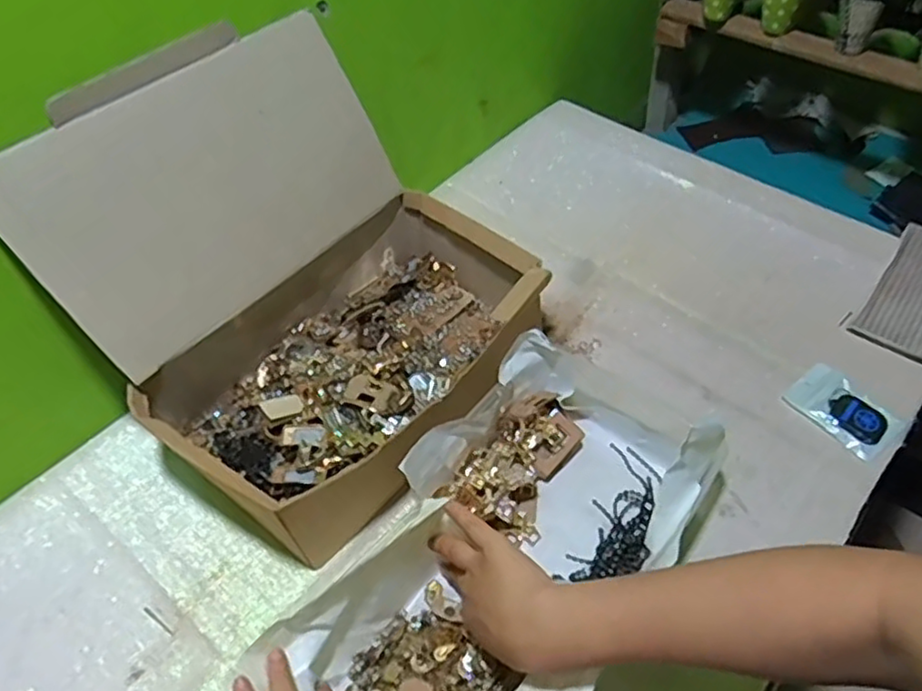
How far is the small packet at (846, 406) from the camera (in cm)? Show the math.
Edge pixels: (802, 375), (897, 446)
Real size ≈ 11.5 cm
Size in pixels = √((897 − 802)² + (446 − 375)²) = 119 px
Focal length ≈ 670 px
Depth = focal length × real size / size in pixels = 670 × 11.5 / 119 = 64.7 cm
